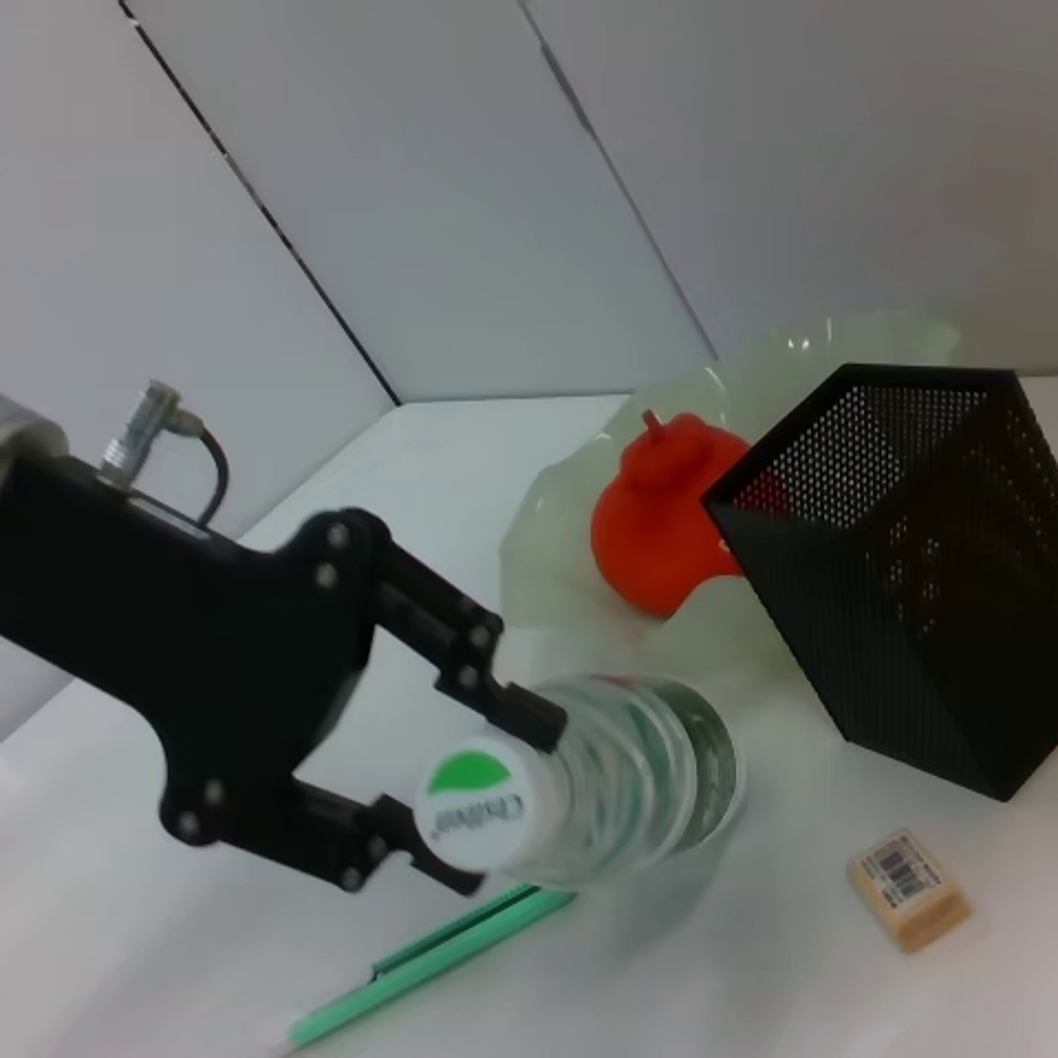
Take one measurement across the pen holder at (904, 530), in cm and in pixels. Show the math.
Real span ≈ 13.4 cm
Edges: (825, 382), (1044, 755)
Span in pixels = √((1044 − 825)² + (755 − 382)²) = 433 px
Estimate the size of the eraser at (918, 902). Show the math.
Real span ≈ 3.1 cm
Edges: (878, 846), (940, 934)
Span in pixels = √((940 − 878)² + (934 − 846)²) = 108 px
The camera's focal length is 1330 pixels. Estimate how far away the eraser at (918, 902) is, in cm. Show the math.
Distance from the camera = focal length × real span ÷ span in pixels = 1330 × 3.1 ÷ 108 = 38.2 cm
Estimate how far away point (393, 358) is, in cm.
103.6
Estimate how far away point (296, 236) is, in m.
1.012
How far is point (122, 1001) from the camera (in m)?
0.580
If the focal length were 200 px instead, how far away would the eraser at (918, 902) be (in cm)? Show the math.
Distance from the camera = focal length × real span ÷ span in pixels = 200 × 3.1 ÷ 108 = 5.7 cm
